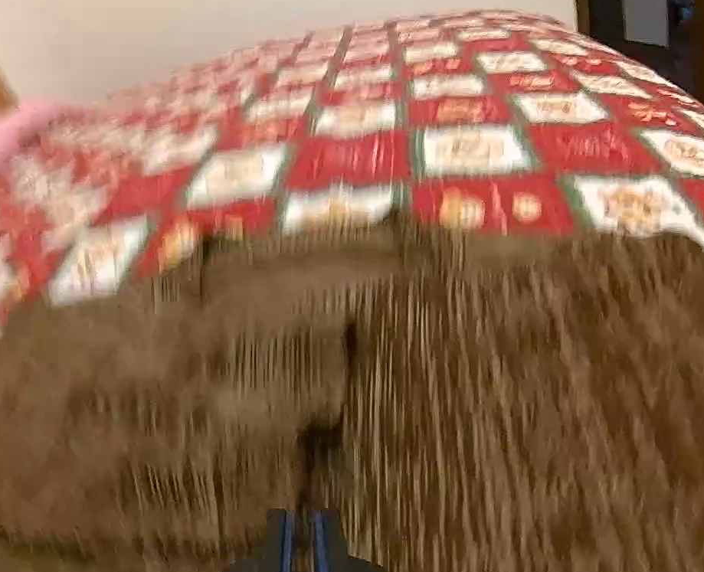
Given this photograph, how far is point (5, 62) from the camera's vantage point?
4.998 ft

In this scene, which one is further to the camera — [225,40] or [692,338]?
[225,40]

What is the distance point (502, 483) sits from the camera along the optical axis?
0.438ft

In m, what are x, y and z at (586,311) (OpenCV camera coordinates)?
(0.095, 0.005, 0.174)

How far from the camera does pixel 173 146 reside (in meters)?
0.506

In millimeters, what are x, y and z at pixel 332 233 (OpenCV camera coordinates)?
(-11, -32, 282)

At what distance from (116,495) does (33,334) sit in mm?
160

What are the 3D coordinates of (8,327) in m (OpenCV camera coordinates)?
(-0.234, 0.015, 0.261)

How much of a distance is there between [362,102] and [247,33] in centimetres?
164.8

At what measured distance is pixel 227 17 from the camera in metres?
1.729

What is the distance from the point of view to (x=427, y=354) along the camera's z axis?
0.179 m

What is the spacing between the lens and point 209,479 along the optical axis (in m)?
0.147

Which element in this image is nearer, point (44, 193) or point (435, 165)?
point (435, 165)

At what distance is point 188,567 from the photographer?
12.9 centimetres

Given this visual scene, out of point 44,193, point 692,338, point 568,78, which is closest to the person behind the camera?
point 692,338

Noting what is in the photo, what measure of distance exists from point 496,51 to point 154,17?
66.45 inches

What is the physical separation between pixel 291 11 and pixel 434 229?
1.918 meters

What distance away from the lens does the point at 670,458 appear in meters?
0.120

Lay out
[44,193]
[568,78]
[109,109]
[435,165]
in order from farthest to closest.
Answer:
[109,109]
[44,193]
[568,78]
[435,165]

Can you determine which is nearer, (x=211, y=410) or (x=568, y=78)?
(x=211, y=410)

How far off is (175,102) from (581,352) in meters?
0.819

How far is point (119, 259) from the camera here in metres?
0.327

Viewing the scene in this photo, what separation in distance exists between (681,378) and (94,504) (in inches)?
8.91
